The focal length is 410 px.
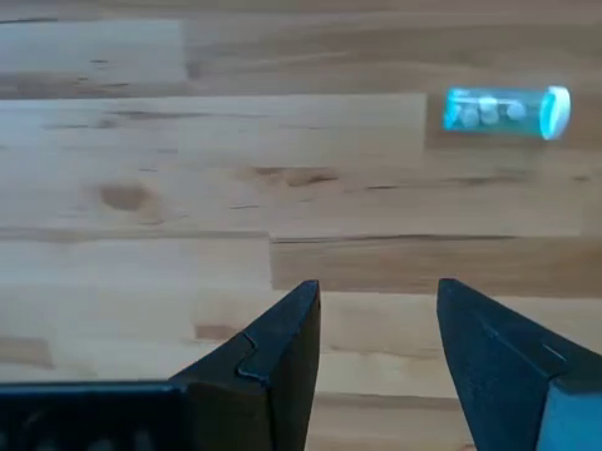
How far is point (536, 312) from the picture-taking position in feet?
0.852

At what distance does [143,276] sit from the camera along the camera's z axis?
310 millimetres

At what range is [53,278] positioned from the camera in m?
0.327

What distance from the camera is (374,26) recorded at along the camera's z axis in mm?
225

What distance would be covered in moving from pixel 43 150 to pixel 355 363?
0.862 ft

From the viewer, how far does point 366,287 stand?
27.8cm

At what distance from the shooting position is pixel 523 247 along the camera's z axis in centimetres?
24.8

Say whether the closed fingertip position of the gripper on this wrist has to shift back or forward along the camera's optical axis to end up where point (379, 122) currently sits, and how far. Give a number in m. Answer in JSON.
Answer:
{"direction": "forward", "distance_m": 0.134}

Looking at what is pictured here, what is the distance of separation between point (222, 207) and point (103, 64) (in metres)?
0.113

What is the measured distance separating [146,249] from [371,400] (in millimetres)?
202

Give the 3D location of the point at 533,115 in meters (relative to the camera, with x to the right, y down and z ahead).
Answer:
(0.132, -0.062, 0.217)

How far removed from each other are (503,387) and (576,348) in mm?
14

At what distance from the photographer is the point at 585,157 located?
223 millimetres

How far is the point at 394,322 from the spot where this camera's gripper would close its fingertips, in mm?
188

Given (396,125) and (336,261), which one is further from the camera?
(336,261)

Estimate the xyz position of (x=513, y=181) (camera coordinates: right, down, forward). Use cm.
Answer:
(13.0, -2.7, 23.6)

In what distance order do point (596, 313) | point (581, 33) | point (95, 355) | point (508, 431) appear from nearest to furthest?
point (508, 431) → point (581, 33) → point (596, 313) → point (95, 355)

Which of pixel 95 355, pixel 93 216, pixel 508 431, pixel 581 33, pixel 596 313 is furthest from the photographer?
pixel 95 355

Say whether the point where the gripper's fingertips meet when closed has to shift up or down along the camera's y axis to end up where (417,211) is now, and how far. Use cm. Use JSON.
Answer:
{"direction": "up", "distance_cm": 2.8}

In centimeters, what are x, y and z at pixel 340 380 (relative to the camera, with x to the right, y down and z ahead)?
(3.1, 11.8, 30.8)

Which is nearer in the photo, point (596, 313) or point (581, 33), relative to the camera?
point (581, 33)

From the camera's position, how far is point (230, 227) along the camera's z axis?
0.931 feet

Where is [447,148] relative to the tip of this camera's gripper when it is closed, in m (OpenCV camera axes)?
(0.066, -0.065, 0.131)

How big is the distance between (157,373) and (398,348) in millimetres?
194

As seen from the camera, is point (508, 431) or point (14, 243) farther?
point (14, 243)

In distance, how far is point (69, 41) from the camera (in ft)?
0.866

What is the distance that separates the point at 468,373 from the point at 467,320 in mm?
12
